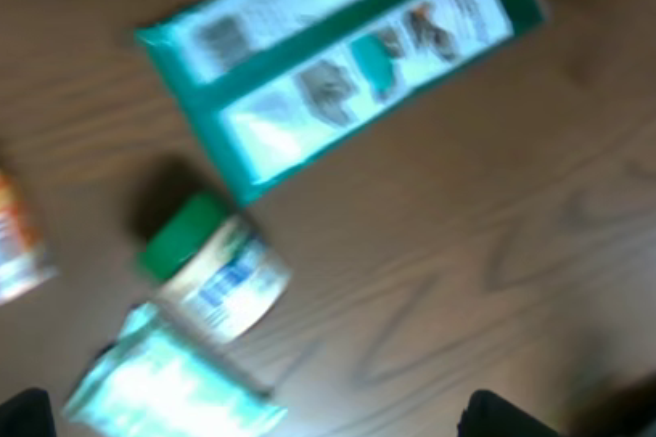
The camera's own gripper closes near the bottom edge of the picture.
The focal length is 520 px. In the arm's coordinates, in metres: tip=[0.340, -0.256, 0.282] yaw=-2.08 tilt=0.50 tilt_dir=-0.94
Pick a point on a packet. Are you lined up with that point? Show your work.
Packet: at (304, 50)
Where the gripper would land: (165, 284)
Gap right in the image ≈ 0.098 m
Gap up in the image ≈ 0.163 m
Image right, in the arm's axes = (cos(yaw), sin(yaw)) = (cos(-2.08), sin(-2.08)) = (-0.487, -0.873)
Image up, in the arm's axes = (-sin(yaw), cos(yaw)) = (0.873, -0.487)
Move = gap right * image right + gap up * image up = 0.098 * (-0.487, -0.873) + 0.163 * (0.873, -0.487) = (0.095, -0.165) m
Target = tip + move = (0.340, -0.256) + (0.095, -0.165) = (0.435, -0.421) m
Distance to move = sqrt(0.095^2 + (-0.165)^2) = 0.190 m
Lined up (within 0.02 m)? 0.190 >= 0.02, so no
